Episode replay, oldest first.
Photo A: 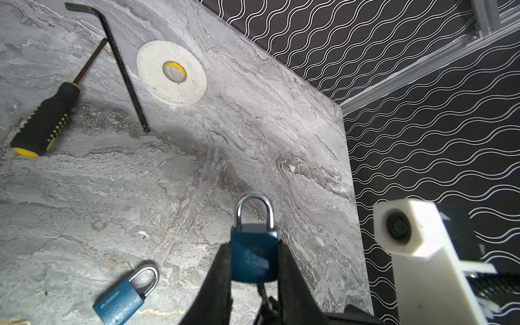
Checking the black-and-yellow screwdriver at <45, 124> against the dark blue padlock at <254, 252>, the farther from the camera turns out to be the black-and-yellow screwdriver.
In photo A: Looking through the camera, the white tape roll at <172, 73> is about 13.0 inches away.
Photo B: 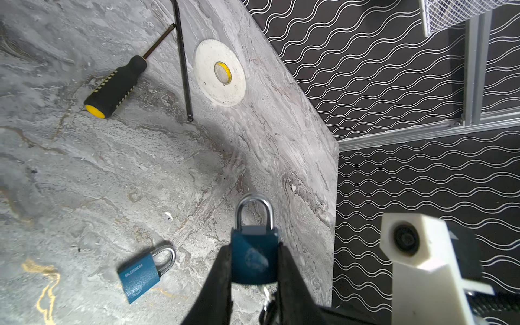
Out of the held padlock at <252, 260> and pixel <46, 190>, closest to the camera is the held padlock at <252, 260>.
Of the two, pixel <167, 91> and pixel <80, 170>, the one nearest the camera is pixel <80, 170>.
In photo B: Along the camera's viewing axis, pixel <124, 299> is 8.3 inches out.
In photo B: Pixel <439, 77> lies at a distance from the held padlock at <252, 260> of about 28.2 inches.
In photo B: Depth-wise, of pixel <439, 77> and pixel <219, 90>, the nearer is pixel <219, 90>.
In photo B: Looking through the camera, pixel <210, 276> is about 2.8 inches away.
